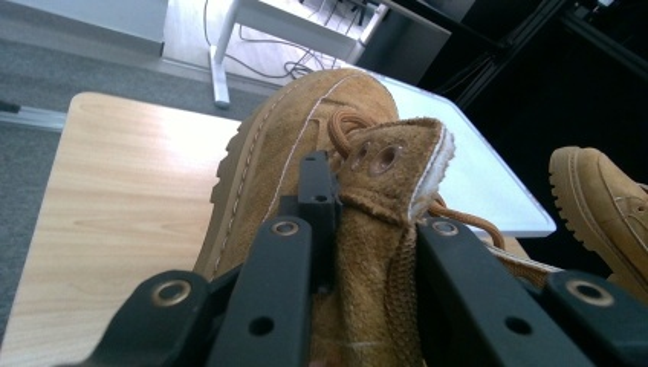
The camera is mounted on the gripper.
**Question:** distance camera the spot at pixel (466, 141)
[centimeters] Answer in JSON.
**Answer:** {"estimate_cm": 44.5}

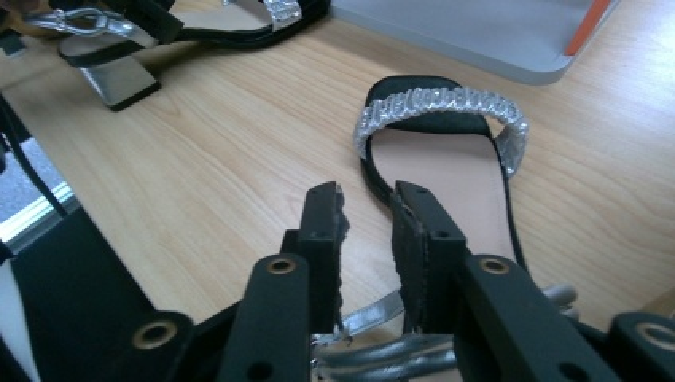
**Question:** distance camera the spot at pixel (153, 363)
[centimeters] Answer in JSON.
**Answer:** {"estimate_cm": 5.0}

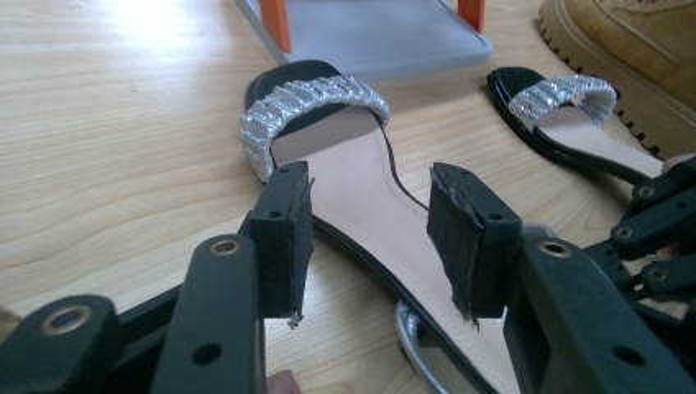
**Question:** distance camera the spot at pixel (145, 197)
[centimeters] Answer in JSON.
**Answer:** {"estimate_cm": 18.4}

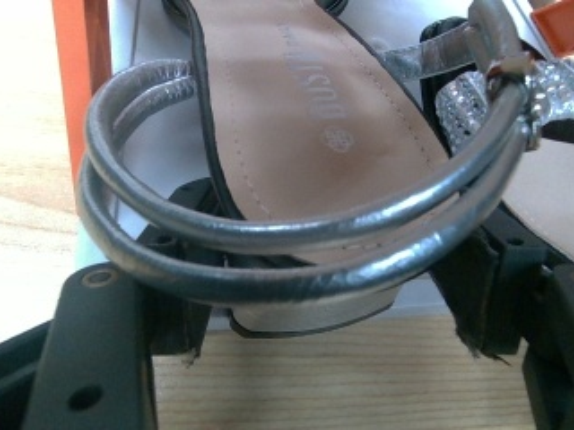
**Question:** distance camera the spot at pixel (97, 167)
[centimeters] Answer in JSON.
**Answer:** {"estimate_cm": 7.7}

